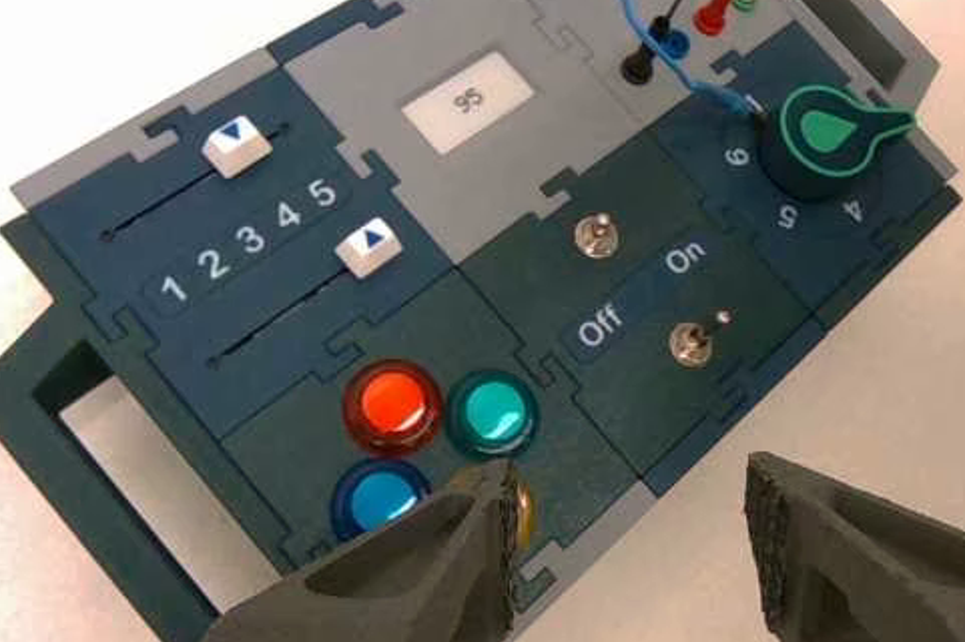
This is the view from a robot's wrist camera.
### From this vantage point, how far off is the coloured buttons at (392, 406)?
Roughly 0.281 metres

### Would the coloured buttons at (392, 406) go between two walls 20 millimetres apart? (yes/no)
No

